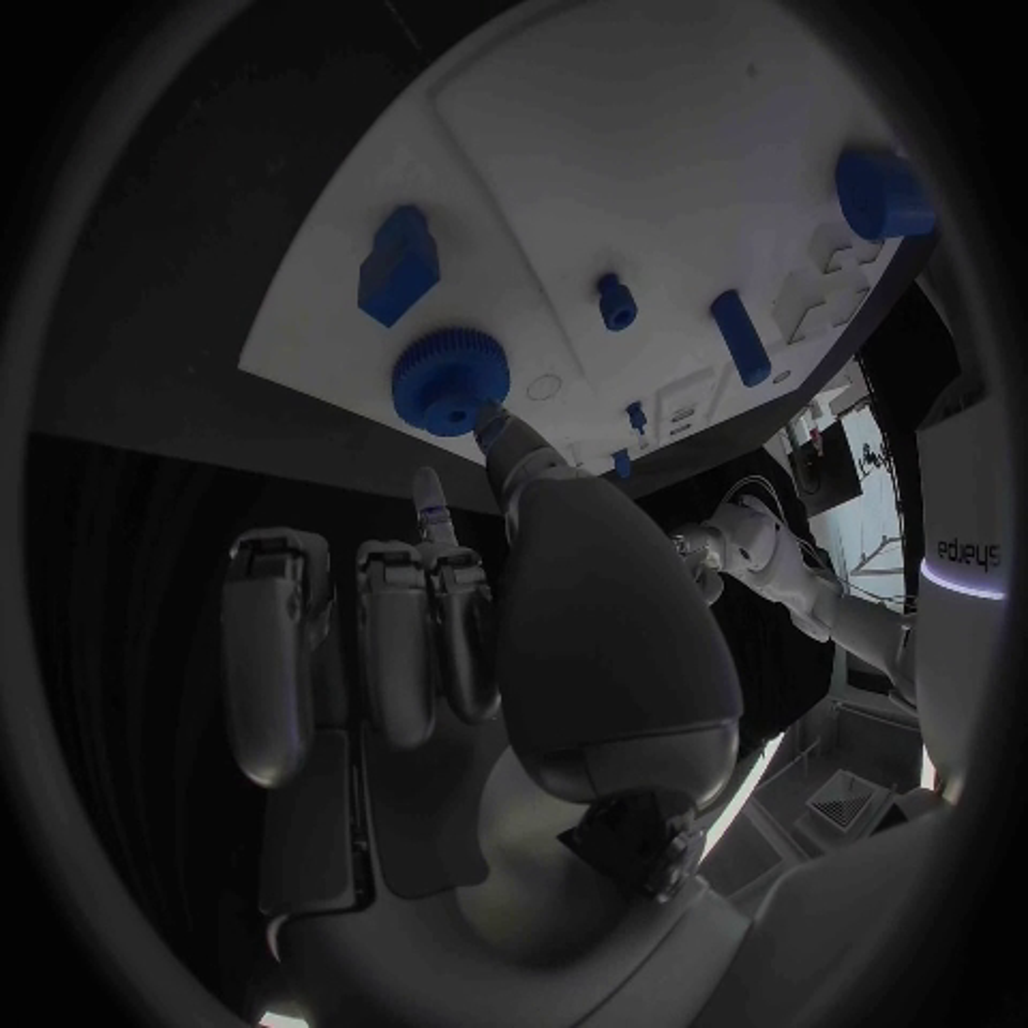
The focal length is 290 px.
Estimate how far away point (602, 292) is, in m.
0.09
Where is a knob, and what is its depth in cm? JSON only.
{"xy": [450, 380], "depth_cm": 12.0}
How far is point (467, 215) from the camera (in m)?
0.07
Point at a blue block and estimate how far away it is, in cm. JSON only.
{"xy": [399, 262], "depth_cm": 5.7}
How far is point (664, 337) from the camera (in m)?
0.12
